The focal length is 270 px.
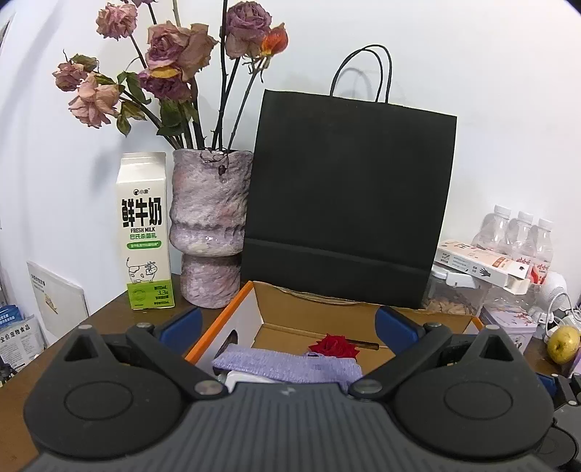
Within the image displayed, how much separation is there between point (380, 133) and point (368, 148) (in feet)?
0.08

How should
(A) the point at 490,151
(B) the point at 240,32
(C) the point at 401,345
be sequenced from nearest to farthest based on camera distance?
(C) the point at 401,345, (B) the point at 240,32, (A) the point at 490,151

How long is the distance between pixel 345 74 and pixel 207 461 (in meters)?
0.47

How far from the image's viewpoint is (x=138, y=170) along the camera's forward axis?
1.064ft

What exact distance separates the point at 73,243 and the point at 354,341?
0.76m

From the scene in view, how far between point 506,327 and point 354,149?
0.35 metres

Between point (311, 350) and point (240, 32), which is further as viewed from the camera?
point (311, 350)

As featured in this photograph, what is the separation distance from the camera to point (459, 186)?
38.7 centimetres

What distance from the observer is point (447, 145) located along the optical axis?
27.0 cm

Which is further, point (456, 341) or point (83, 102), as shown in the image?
point (83, 102)

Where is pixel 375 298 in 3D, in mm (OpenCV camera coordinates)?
(116, 77, 344)

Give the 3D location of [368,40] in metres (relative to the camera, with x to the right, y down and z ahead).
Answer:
(0.133, -0.336, 0.347)

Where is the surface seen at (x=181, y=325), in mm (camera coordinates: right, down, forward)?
(-50, 39, 114)

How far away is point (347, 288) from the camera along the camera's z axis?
0.35m

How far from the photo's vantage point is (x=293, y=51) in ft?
1.23

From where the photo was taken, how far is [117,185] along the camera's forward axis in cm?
30.6

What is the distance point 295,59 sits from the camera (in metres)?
0.38

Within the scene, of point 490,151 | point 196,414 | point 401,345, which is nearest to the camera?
point 196,414

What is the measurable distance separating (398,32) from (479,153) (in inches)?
9.77

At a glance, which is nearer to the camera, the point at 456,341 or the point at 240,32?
the point at 456,341

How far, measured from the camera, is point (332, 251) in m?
0.34

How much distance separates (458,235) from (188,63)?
1.571 ft

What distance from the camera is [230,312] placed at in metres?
0.29
